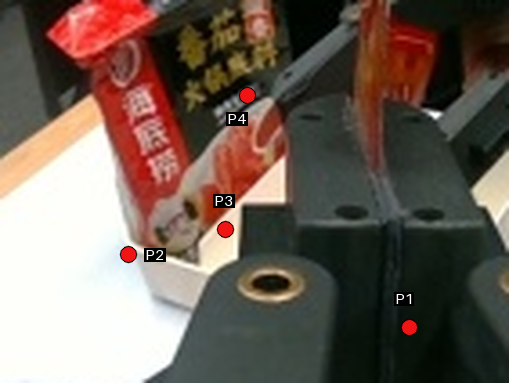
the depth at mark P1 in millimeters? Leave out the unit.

87

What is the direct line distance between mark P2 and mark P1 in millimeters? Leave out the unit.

494

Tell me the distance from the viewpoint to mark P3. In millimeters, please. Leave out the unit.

481

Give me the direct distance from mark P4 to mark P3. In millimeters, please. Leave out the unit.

89

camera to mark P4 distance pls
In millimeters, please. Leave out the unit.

505

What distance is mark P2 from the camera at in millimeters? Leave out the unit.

568

